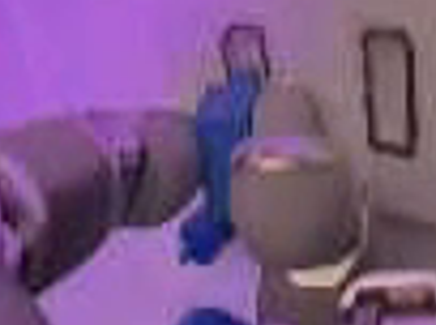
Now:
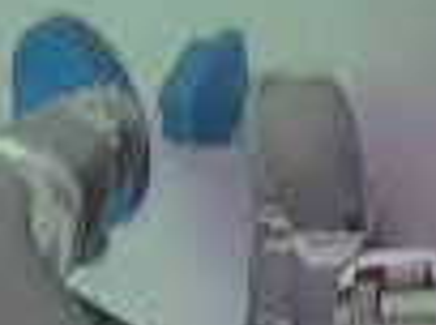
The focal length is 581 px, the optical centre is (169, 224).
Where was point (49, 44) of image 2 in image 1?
out of view
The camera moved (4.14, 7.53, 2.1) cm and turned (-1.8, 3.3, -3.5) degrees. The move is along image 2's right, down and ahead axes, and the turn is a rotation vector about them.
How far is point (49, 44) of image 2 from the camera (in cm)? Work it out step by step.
Same point in image 1: out of view, so can't triangulate
Depth ≈ 18.3 cm
